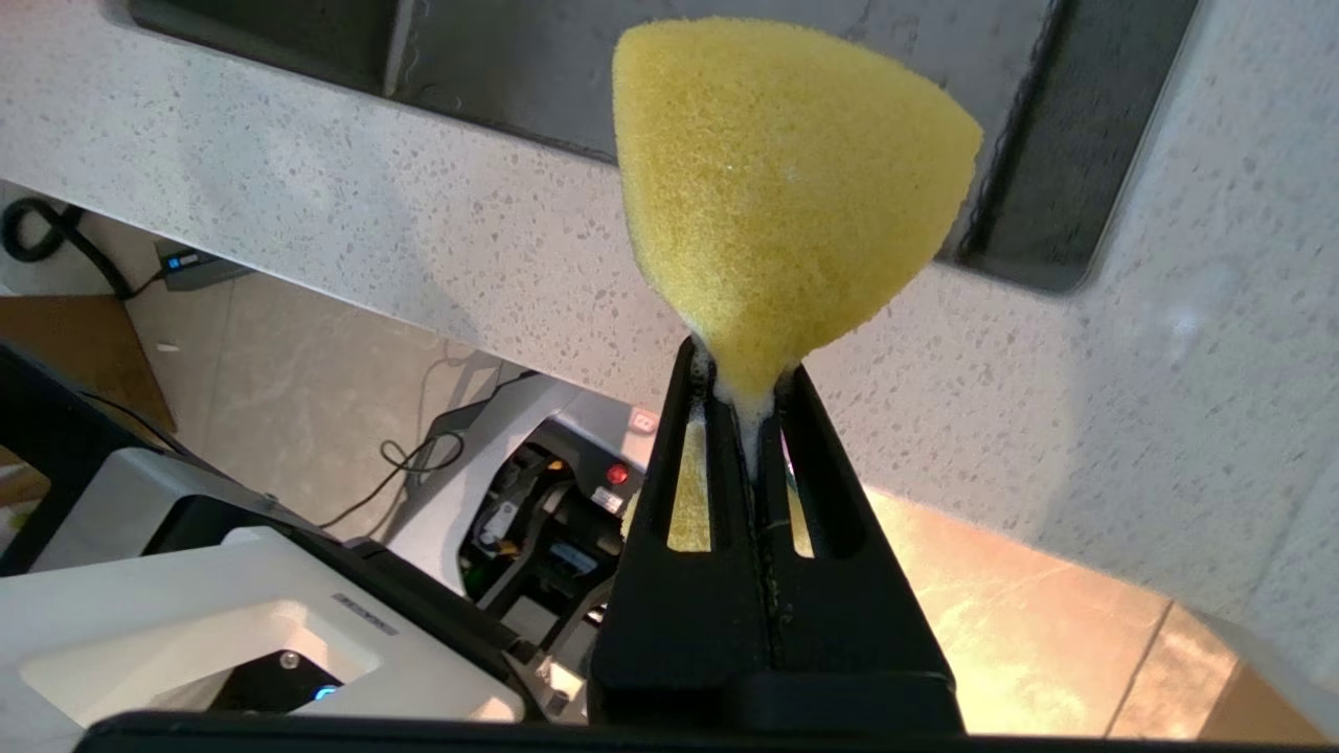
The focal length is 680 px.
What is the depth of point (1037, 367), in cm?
27.2
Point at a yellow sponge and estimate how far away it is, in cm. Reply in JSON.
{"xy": [797, 150], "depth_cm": 10.7}
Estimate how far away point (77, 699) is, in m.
0.240
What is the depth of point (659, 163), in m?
0.111
